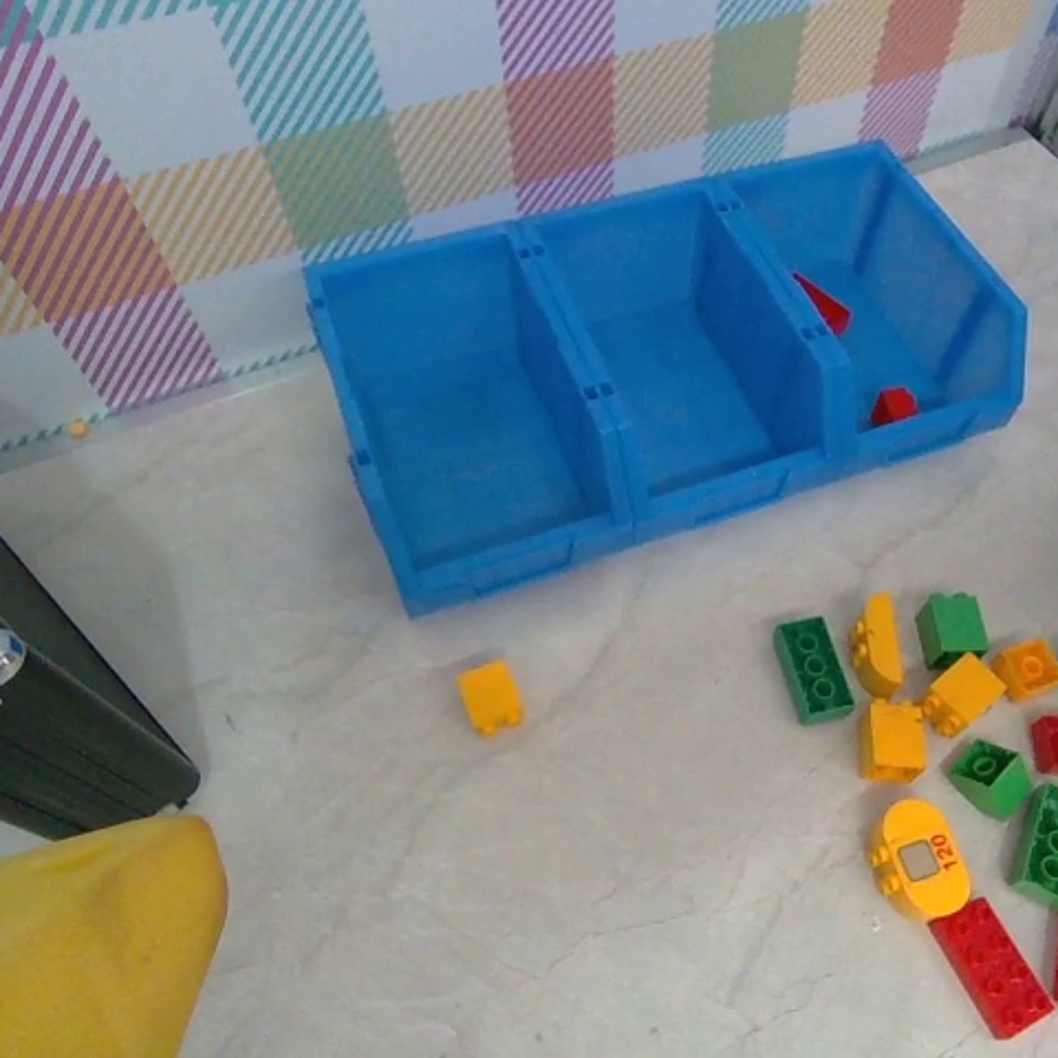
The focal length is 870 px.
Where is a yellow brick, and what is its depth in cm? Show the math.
Position in the image: (876, 655)
Edge pixels: (870, 601), (882, 697)
Apparent size = sqrt((882 - 870)^2 + (697 - 601)^2) = 97 px
Physical size: about 6.1 cm
Depth = focal length * physical size / apparent size = 870 * 6.1 / 97 = 54.7 cm
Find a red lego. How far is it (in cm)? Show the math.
Position in the image: (1008, 997)
Edge pixels: (964, 983), (1017, 951)
Apparent size = sqrt((1017 - 964)^2 + (983 - 951)^2) = 62 px
Physical size: about 3.4 cm
Depth = focal length * physical size / apparent size = 870 * 3.4 / 62 = 47.7 cm
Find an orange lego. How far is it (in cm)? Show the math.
Position in the image: (1028, 666)
Edge pixels: (1003, 682), (1054, 656)
Apparent size = sqrt((1054 - 1003)^2 + (682 - 656)^2) = 57 px
Physical size: about 3.8 cm
Depth = focal length * physical size / apparent size = 870 * 3.8 / 57 = 58.0 cm
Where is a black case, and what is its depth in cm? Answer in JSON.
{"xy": [73, 759], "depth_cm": 39.1}
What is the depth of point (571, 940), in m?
0.478
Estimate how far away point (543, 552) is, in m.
0.545
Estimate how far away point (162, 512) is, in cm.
60.9
